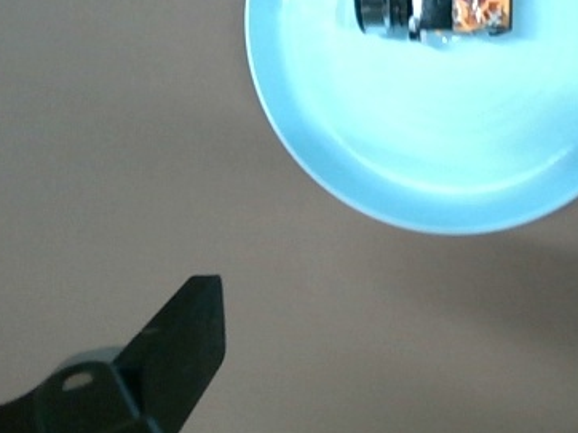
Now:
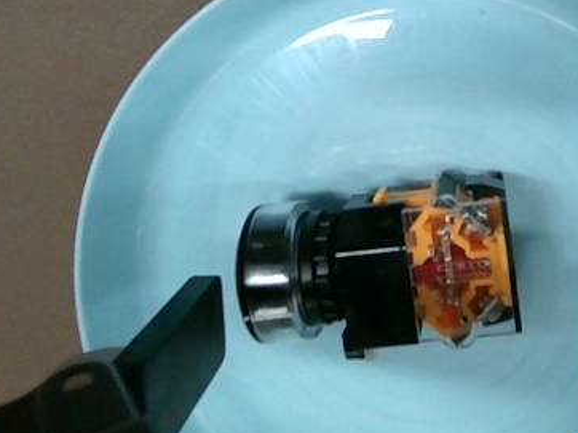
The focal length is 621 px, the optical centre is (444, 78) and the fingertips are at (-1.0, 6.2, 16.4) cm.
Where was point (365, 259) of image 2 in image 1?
out of view
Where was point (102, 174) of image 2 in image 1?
out of view
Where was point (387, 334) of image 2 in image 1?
[436, 23]
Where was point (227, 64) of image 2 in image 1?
out of view
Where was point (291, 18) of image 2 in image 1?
out of view
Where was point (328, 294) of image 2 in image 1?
[404, 7]
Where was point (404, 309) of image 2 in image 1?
[447, 10]
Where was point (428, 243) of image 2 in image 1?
out of view
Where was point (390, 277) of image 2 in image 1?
out of view
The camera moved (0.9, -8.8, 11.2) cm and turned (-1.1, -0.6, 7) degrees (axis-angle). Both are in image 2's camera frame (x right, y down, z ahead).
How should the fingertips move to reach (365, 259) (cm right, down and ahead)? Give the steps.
In image 1: out of view, so can't triangulate
Depth ≈ 14.6 cm
Right of the camera = (x − centre x) × depth ÷ focal length = (365 − 444) × 14.6 ÷ 621 = -1.9 cm
Down from the camera = (y − centre y) × depth ÷ focal length = (259 − 78) × 14.6 ÷ 621 = 4.3 cm
Offset = (right, down, depth) − fingertips = (-1.9, 4.3, 14.6) − (-1.0, 6.2, 16.4) = (-0.9, -1.9, -1.8) cm
If I closed now, would that point be between the fingertips? no
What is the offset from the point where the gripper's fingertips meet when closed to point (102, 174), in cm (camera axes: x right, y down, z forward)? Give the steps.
In image 1: out of view, so can't triangulate
Depth ≈ 16.3 cm
Right of the camera = (x − centre x) × depth ÷ focal length = (102 − 444) × 16.3 ÷ 621 = -9.0 cm
Down from the camera = (y − centre y) × depth ÷ focal length = (174 − 78) × 16.3 ÷ 621 = 2.5 cm
Offset = (right, down, depth) − fingertips = (-9.0, 2.5, 16.3) − (-1.0, 6.2, 16.4) = (-8.0, -3.7, -0.1) cm
If I closed now, would that point be between the fingertips? no
